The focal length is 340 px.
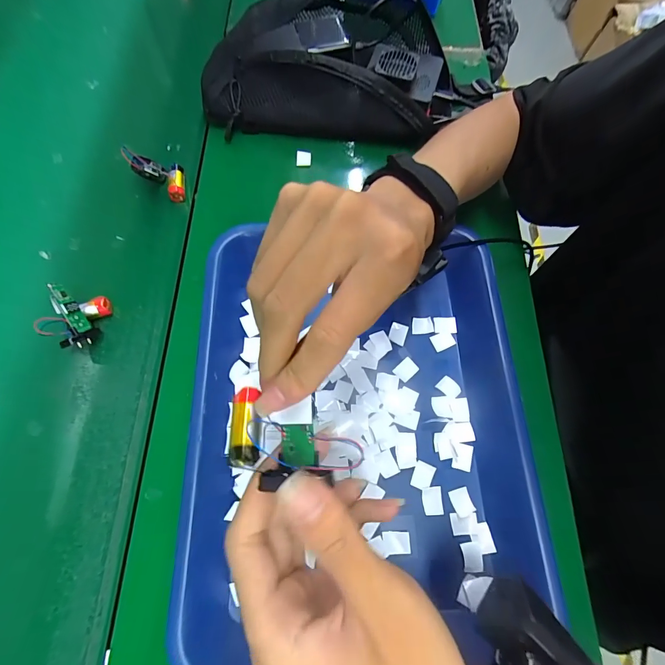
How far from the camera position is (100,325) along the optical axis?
313 millimetres

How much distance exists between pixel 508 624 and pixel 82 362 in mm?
350

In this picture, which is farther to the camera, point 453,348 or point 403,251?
point 453,348

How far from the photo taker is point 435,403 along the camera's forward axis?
294 millimetres

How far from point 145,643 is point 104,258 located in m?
0.51

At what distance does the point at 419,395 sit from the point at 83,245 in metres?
0.35

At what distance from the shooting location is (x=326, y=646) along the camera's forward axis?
0.12m

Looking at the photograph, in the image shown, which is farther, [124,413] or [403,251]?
[124,413]

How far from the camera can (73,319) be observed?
285mm

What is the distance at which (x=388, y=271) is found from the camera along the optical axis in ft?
0.43

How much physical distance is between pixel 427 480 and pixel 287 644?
0.571ft

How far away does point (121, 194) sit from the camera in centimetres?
36.1

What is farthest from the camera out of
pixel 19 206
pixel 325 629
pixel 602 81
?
pixel 19 206

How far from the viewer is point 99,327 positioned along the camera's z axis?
312 millimetres

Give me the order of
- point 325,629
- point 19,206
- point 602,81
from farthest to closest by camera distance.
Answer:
point 19,206
point 602,81
point 325,629

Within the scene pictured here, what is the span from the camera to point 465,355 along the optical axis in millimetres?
313

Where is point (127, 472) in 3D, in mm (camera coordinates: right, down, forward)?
(-165, 113, 277)

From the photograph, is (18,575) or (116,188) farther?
(116,188)

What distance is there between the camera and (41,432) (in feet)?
0.93

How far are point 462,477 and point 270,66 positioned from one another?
0.44 metres

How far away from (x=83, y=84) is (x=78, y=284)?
26.1 centimetres

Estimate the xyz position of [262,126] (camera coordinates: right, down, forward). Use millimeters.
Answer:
(-80, -234, 391)

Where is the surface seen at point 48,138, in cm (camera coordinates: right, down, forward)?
(-30.3, -20.6, 36.7)
